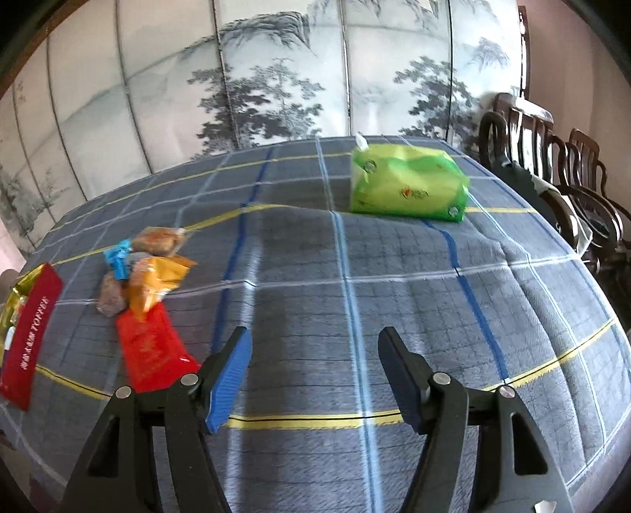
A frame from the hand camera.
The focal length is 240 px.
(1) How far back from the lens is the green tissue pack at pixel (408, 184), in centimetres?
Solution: ~22.5 centimetres.
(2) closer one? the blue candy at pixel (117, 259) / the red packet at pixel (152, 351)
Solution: The red packet.
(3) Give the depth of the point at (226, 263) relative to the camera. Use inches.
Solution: ~8.6 inches.
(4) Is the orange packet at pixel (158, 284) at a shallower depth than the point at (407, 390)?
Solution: Nope.
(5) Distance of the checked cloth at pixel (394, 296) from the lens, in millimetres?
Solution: ~178 millimetres.
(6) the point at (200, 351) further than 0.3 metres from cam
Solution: Nope.
